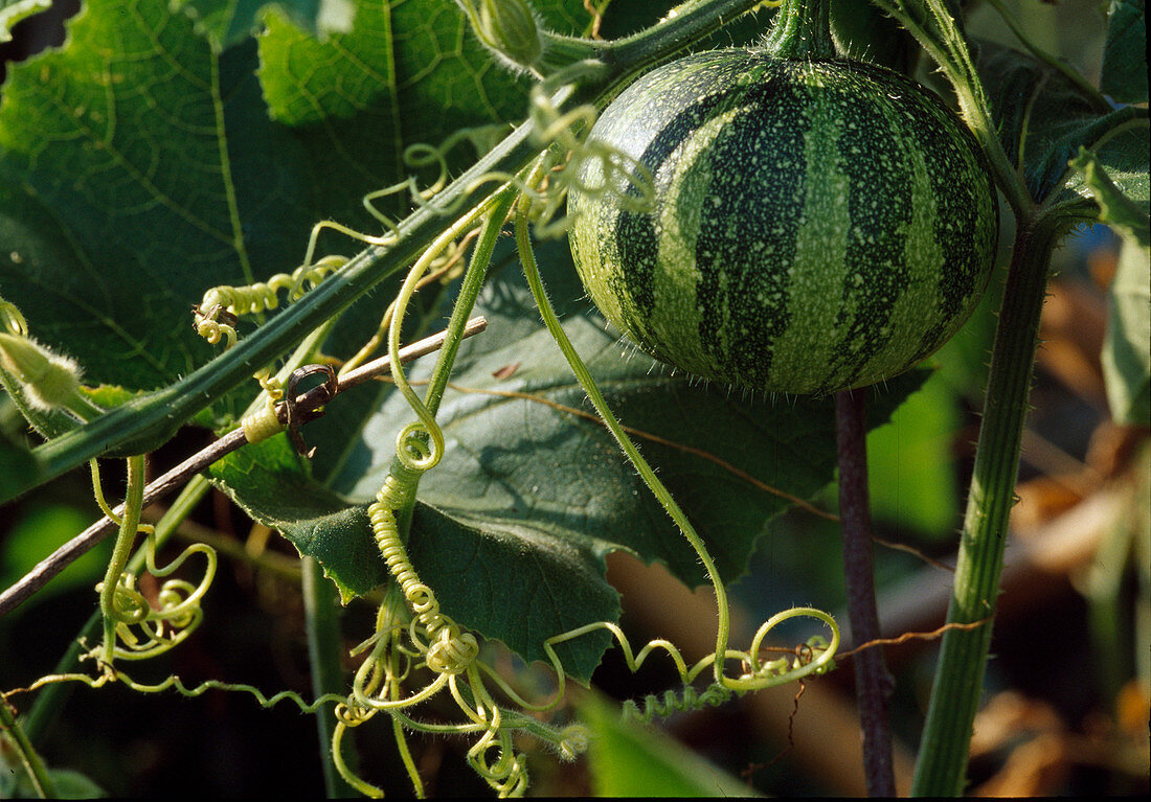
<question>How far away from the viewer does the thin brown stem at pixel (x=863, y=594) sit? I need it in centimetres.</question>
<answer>33.7</answer>
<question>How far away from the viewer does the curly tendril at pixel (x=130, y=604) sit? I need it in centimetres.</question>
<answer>32.9</answer>
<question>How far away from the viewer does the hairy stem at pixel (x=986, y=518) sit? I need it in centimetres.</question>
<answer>30.3</answer>
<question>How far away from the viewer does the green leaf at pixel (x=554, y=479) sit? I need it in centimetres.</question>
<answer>35.7</answer>
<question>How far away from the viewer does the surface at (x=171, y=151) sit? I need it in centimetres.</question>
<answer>37.0</answer>
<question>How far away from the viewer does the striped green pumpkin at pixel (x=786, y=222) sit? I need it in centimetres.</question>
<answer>28.2</answer>
